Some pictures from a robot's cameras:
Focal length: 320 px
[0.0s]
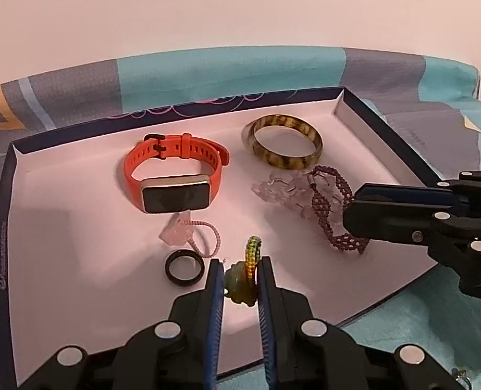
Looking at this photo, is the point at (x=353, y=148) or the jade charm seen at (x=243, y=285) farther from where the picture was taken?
the point at (x=353, y=148)
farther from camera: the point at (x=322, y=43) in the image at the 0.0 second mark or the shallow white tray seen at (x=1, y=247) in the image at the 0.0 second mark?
the point at (x=322, y=43) in the image at the 0.0 second mark
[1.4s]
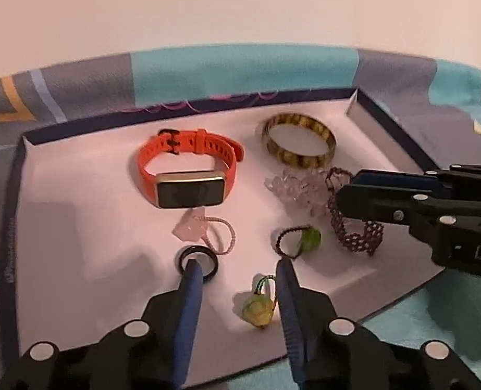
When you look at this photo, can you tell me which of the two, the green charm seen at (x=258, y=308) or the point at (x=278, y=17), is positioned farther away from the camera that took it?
the point at (x=278, y=17)
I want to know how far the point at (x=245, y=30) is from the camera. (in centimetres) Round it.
29 cm
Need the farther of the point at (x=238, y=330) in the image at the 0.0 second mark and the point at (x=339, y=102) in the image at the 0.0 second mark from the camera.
the point at (x=339, y=102) in the image at the 0.0 second mark
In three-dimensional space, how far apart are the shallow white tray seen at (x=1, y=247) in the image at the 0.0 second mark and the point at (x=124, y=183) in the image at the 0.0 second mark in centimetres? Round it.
10 cm
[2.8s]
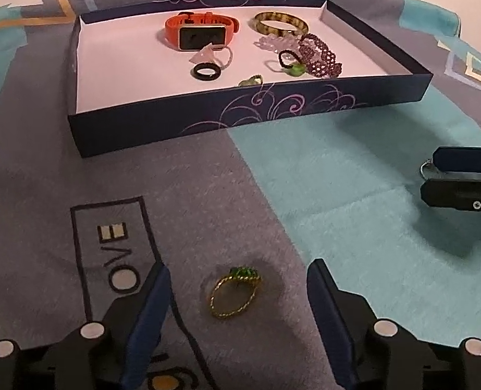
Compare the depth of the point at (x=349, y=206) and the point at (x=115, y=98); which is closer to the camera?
the point at (x=349, y=206)
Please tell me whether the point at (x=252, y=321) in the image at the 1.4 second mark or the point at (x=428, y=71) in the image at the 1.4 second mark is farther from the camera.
the point at (x=428, y=71) in the image at the 1.4 second mark
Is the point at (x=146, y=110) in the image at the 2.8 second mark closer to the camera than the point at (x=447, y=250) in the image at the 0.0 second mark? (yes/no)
no
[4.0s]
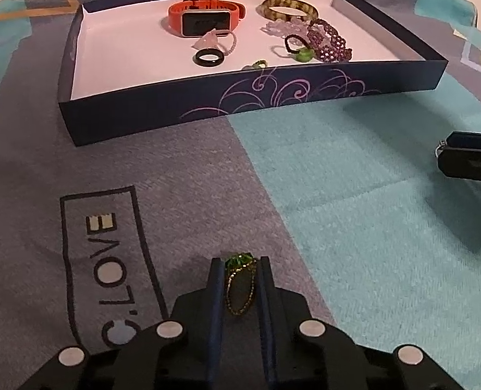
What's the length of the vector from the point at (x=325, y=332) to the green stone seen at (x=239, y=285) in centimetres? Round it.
6 cm
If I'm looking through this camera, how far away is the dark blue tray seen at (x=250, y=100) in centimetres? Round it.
19 cm
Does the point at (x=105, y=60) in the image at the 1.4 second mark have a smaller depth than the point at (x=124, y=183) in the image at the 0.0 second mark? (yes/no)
no
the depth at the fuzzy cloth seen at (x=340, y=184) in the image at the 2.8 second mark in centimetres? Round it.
18 cm
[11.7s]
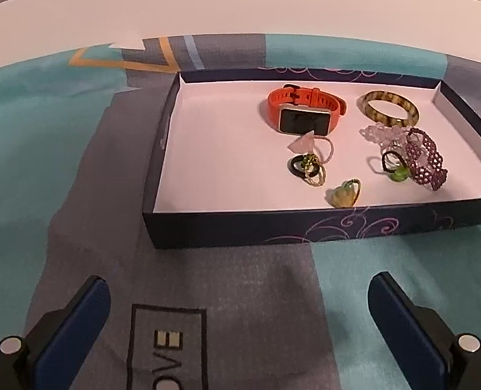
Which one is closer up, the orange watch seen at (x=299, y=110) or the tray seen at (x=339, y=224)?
the tray
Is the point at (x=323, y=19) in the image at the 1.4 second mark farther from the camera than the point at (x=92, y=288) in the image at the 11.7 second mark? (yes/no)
yes
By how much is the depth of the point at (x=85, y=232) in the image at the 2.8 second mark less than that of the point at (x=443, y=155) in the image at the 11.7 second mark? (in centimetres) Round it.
11 cm
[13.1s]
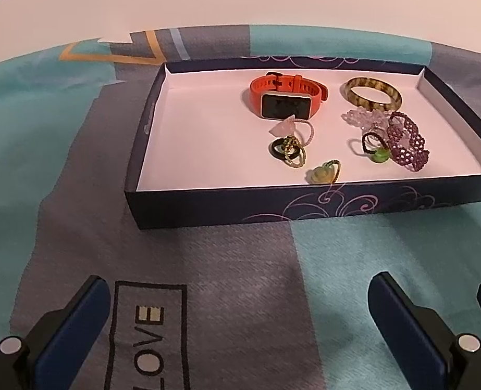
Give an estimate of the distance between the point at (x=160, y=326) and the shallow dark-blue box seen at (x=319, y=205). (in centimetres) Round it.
11 cm
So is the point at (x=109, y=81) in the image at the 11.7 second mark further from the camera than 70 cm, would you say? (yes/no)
no
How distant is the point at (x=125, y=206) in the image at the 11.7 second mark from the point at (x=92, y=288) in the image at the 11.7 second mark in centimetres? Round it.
12 cm
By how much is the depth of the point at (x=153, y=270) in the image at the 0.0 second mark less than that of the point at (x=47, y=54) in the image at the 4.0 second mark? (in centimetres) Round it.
6 cm
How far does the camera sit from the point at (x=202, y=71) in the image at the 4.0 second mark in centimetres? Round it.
22 cm
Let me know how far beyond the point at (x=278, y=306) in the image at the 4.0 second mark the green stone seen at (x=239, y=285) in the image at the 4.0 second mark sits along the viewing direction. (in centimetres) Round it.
4 cm
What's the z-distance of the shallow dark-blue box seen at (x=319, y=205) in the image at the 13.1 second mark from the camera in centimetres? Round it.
19 cm
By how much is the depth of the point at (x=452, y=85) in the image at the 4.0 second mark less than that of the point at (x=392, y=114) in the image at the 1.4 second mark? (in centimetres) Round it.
6 cm
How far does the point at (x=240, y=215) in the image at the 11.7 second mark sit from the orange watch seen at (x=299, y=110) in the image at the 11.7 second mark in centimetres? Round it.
12 cm
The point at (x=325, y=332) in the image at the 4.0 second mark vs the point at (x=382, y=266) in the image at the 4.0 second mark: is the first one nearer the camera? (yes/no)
yes
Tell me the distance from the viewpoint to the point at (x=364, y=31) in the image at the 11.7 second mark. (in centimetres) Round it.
34 cm
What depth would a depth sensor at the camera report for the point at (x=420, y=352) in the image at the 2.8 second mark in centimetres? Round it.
6 cm
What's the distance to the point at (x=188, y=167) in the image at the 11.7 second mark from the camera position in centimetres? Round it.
24 cm
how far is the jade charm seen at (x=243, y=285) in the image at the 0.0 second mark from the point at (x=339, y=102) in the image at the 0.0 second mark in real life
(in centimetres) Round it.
24 cm
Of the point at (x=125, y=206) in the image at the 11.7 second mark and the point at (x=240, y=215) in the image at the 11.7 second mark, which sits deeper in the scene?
the point at (x=125, y=206) in the image at the 11.7 second mark
